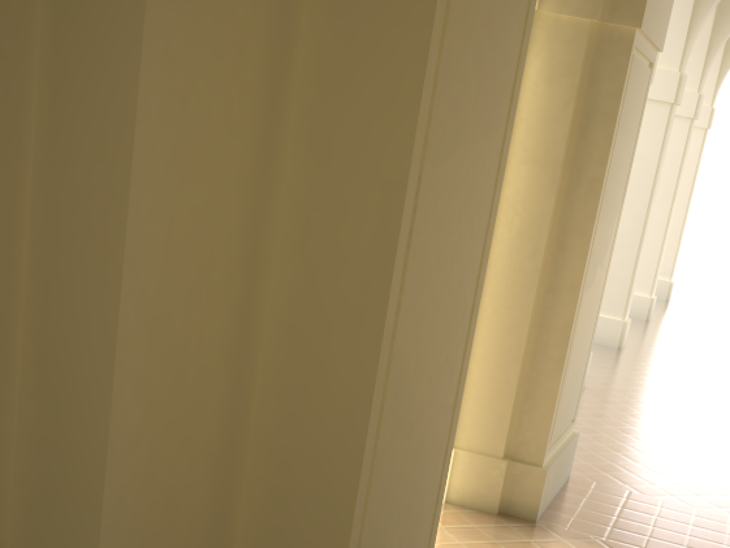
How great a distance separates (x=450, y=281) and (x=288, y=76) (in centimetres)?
118

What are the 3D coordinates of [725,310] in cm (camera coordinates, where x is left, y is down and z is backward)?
(-784, 73, -2465)

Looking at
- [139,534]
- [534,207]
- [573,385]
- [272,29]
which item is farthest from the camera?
[573,385]

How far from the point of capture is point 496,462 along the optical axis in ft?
27.9

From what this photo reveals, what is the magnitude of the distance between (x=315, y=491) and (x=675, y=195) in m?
17.4

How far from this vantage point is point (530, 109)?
27.1ft

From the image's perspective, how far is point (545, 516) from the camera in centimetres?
868

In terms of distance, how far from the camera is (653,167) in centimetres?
1689

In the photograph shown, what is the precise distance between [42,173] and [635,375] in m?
12.9

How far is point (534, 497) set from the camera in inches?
335

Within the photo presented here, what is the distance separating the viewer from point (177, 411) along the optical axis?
3.71m

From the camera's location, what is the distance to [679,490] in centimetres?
1002

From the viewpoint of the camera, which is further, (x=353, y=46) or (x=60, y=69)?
(x=353, y=46)

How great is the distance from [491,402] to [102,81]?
570 cm

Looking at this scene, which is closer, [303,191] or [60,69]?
[60,69]

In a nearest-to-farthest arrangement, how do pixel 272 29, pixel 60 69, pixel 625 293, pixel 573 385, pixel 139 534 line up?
1. pixel 60 69
2. pixel 139 534
3. pixel 272 29
4. pixel 573 385
5. pixel 625 293

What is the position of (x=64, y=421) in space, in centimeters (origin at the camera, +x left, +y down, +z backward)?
(87, 43, -338)

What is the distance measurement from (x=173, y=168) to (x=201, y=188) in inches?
7.3

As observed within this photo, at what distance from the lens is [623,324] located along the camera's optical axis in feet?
56.3

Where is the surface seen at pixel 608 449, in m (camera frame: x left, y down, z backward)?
(-2.40, 1.70, -11.05)

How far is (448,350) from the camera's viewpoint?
5011 millimetres

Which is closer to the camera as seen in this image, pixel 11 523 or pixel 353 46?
pixel 11 523

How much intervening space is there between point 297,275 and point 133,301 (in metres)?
0.93
